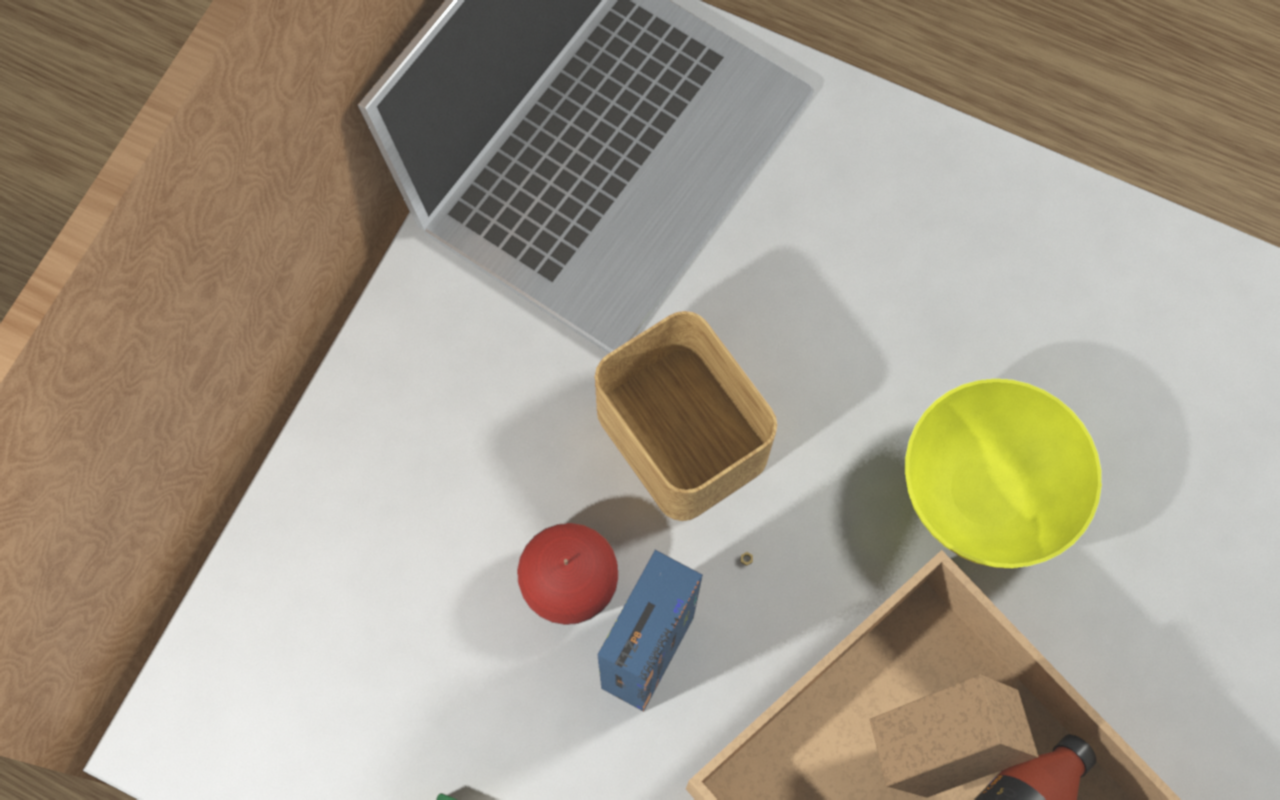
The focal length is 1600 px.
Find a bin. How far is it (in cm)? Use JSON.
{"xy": [684, 415], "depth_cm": 133.2}
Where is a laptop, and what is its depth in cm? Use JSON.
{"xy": [578, 145], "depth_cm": 140.0}
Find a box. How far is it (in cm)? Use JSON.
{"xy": [649, 630], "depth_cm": 110.9}
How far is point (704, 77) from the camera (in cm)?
142.0
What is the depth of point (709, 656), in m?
1.273
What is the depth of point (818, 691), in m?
1.262
